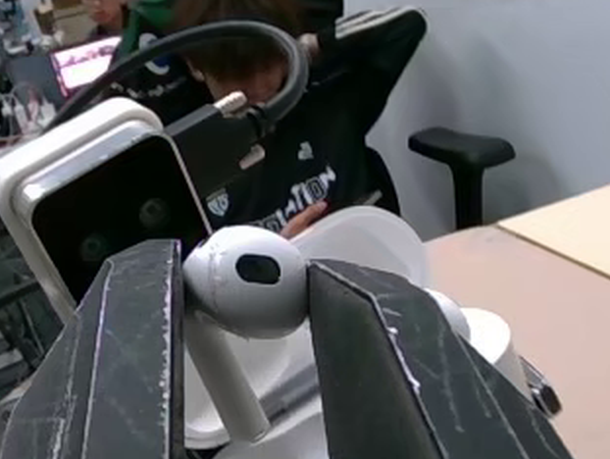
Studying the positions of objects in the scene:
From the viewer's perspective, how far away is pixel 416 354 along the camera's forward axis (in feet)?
0.242

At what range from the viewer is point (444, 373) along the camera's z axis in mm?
72

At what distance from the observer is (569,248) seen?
0.687 meters

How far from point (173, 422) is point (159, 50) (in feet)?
0.739

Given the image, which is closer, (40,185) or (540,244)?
(40,185)

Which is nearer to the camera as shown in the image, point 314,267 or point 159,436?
point 159,436

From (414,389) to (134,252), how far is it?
41mm

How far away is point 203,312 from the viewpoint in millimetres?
107

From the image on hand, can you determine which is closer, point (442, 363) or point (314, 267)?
point (442, 363)

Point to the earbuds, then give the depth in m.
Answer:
(242, 293), 0.099 m

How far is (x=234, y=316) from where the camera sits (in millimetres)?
99

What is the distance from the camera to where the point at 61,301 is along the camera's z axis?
0.191 m

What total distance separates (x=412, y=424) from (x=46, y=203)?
0.131 meters

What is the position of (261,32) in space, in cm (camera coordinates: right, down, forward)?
(-1.4, -6.4, 25.1)

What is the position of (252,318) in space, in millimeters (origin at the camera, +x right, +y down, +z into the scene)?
(-7, 11, 99)

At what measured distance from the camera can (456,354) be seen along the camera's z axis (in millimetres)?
75

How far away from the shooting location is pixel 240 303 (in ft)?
0.324

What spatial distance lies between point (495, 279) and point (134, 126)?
0.516 m
